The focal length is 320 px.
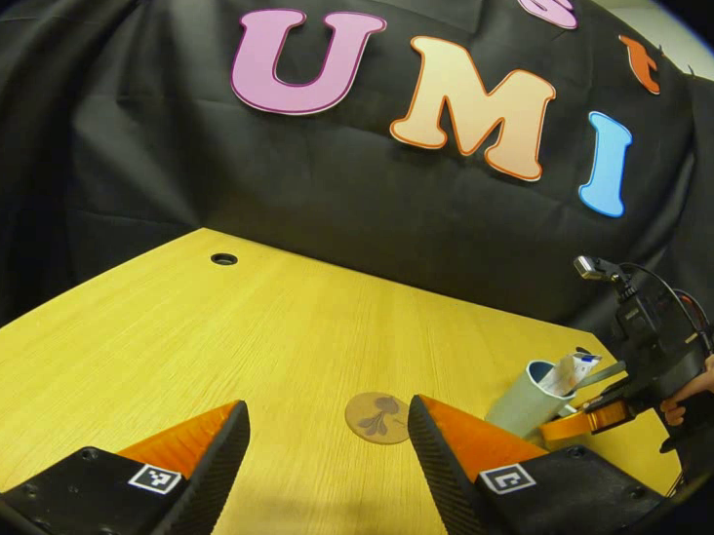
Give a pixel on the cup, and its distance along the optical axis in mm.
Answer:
[521, 401], 289 mm

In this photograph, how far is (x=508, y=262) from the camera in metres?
0.646

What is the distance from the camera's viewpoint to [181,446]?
8.3cm

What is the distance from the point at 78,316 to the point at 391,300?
53.0cm

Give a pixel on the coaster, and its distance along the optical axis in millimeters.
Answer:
(376,416), 302 millimeters

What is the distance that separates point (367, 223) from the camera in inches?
24.81

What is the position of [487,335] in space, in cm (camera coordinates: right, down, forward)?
(25.4, 14.7, 55.5)

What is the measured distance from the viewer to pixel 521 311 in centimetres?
69.2

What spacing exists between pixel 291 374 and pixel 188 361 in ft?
0.392

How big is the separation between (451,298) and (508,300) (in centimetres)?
14.9

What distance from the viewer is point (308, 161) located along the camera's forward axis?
0.577 meters

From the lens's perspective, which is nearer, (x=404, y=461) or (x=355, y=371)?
(x=404, y=461)

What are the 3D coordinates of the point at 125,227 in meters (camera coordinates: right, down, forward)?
(-0.550, -0.114, 0.593)

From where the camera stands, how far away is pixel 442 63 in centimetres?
48.6

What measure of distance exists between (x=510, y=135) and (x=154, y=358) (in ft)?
2.428

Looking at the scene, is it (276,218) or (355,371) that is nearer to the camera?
(355,371)

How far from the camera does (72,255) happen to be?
0.622m

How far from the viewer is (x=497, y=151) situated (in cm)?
55.6

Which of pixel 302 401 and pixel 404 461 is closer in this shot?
pixel 404 461
